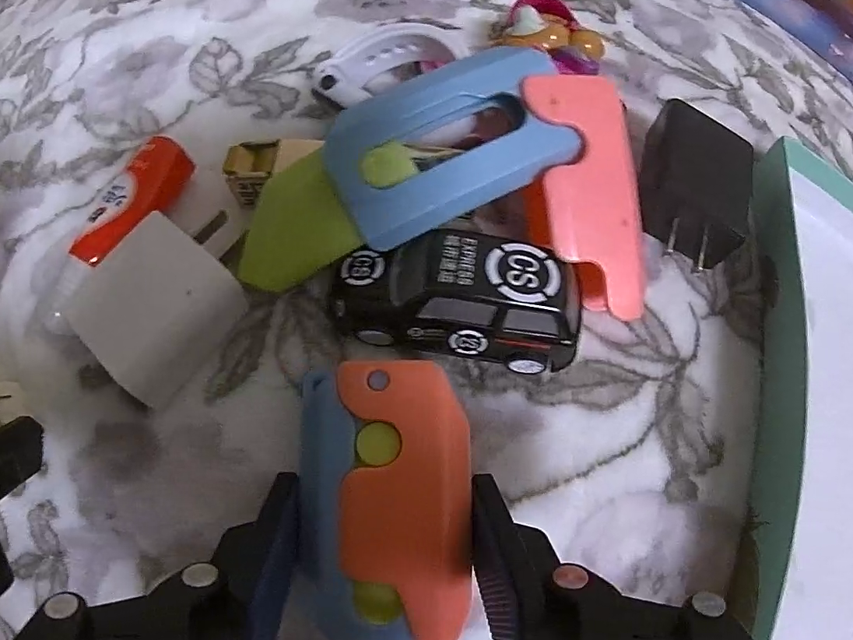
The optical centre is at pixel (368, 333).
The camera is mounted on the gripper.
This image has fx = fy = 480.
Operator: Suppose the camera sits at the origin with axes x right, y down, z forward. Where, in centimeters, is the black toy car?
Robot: (1.9, -1.6, 11.6)
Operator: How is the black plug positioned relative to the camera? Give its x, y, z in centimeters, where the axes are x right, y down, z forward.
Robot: (11.0, -6.6, 12.9)
